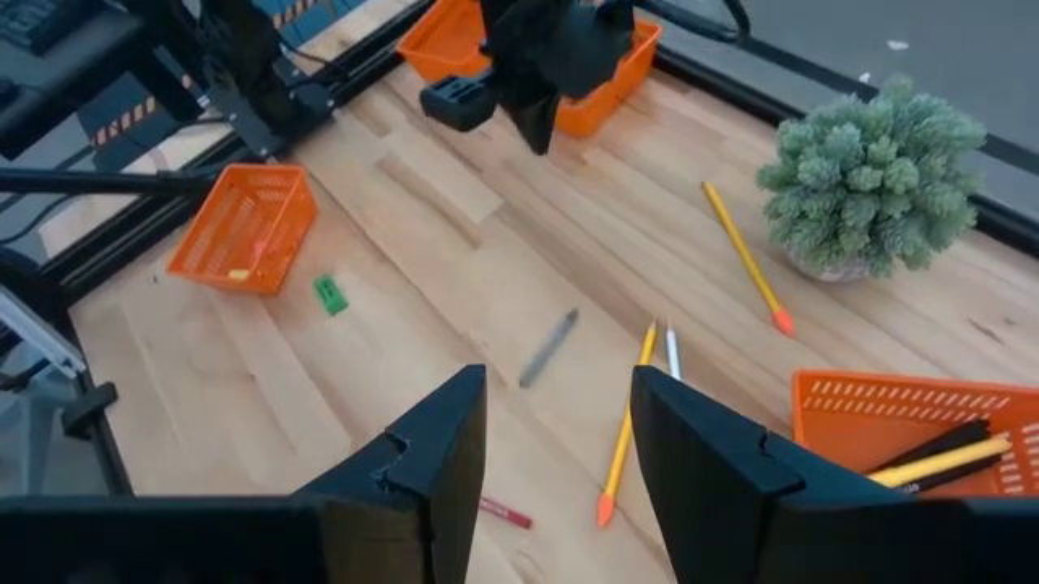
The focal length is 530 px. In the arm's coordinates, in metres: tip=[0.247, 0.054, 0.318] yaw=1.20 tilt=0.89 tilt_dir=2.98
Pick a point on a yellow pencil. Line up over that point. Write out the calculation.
Yellow pencil: at (781, 317)
Going straight down, the gripper lands at: (638, 531)
Error right in the image ≈ 0.137 m
Error up in the image ≈ 0.165 m
Image right, in the arm's axes = (cos(yaw), sin(yaw)) = (cos(1.20), sin(1.20)) = (0.362, 0.932)
Image up, in the arm's axes = (-sin(yaw), cos(yaw)) = (-0.932, 0.362)
Move = error right · image right + error up · image up = 0.137 · (0.362, 0.932) + 0.165 · (-0.932, 0.362) = (-0.104, 0.187) m
Target = tip + move = (0.247, 0.054) + (-0.104, 0.187) = (0.143, 0.241) m
Distance to move = √((-0.104)² + 0.187²) = 0.214 m
Lined up before moving (within 0.02 m)? 0.214 ≥ 0.02, so no
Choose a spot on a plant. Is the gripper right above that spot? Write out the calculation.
Plant: at (867, 179)
Going straight down, the gripper lands at: (638, 531)
Error right in the image ≈ 0.179 m
Error up in the image ≈ 0.205 m
Image right, in the arm's axes = (cos(yaw), sin(yaw)) = (cos(1.20), sin(1.20)) = (0.362, 0.932)
Image up, in the arm's axes = (-sin(yaw), cos(yaw)) = (-0.932, 0.362)
Move = error right · image right + error up · image up = 0.179 · (0.362, 0.932) + 0.205 · (-0.932, 0.362) = (-0.126, 0.241) m
Target = tip + move = (0.247, 0.054) + (-0.126, 0.241) = (0.121, 0.295) m
Distance to move = √((-0.126)² + 0.241²) = 0.272 m
Lined up (within 0.02 m)? 0.272 ≥ 0.02, so no
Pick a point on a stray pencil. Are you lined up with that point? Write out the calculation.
Stray pencil: at (492, 510)
Going straight down, the gripper lands at: (638, 531)
Error right in the image ≈ -0.113 m
Error up in the image ≈ 0.017 m
Image right, in the arm's axes = (cos(yaw), sin(yaw)) = (cos(1.20), sin(1.20)) = (0.362, 0.932)
Image up, in the arm's axes = (-sin(yaw), cos(yaw)) = (-0.932, 0.362)
Move = error right · image right + error up · image up = -0.113 · (0.362, 0.932) + 0.017 · (-0.932, 0.362) = (-0.057, -0.099) m
Target = tip + move = (0.247, 0.054) + (-0.057, -0.099) = (0.190, -0.045) m
Distance to move = √((-0.057)² + (-0.099)²) = 0.114 m
Lined up (within 0.02 m)? 0.114 ≥ 0.02, so no
